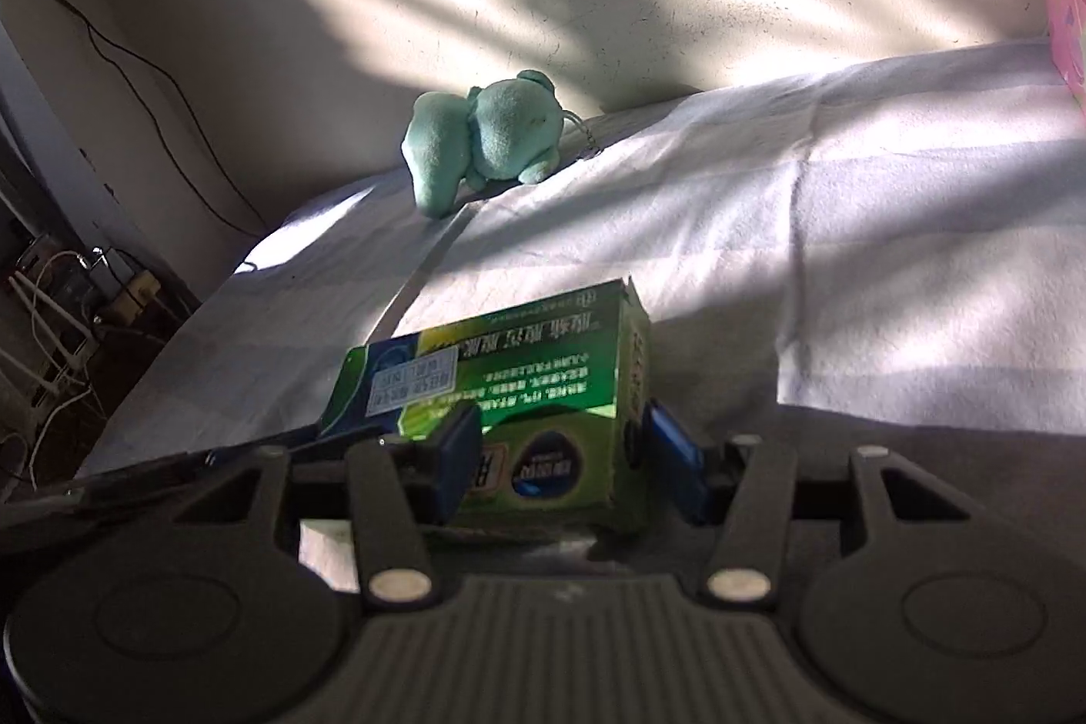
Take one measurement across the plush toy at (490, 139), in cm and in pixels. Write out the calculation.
Actual size: about 10.7 cm
Opposite edges: (406, 162), (562, 120)
Apparent size = sqrt((562 - 406)^2 + (162 - 120)^2) = 162 px
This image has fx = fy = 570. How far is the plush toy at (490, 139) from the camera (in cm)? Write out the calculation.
Distance = focal length * actual size / apparent size = 570 * 10.7 / 162 = 37.6 cm
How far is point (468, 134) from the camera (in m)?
0.359
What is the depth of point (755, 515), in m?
0.070
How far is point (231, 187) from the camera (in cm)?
68.4
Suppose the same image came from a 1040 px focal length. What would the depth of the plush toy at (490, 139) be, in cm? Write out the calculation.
Distance = focal length * actual size / apparent size = 1040 * 10.7 / 162 = 68.7 cm
